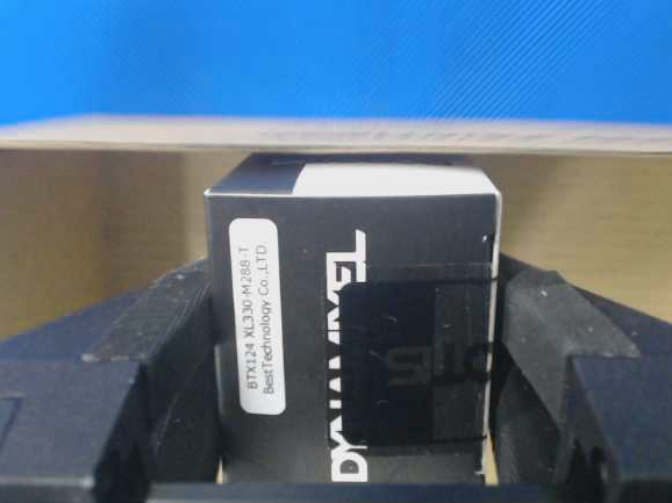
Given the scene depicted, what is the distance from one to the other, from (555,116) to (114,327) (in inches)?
5.99

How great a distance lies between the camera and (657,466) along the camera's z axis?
0.08 m

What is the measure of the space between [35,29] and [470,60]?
12.5 cm

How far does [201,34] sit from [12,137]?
0.246ft

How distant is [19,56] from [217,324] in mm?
141

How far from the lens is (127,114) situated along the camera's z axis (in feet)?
0.73

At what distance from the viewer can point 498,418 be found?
0.422ft

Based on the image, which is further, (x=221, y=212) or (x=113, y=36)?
(x=113, y=36)

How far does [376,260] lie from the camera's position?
0.12 m

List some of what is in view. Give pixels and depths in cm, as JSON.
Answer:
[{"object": "black box", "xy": [352, 310], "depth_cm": 12.0}]

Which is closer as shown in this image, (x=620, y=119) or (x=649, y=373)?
(x=649, y=373)

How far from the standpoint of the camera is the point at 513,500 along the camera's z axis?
77 mm

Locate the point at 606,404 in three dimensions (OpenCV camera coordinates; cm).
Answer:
(3.0, 1.7, 8.4)

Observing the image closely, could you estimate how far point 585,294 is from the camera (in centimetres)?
11.8

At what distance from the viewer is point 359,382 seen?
0.12 meters

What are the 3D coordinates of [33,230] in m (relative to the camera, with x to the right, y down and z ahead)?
(-0.072, -0.005, 0.180)

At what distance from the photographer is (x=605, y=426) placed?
3.30 inches

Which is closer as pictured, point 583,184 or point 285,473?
point 285,473
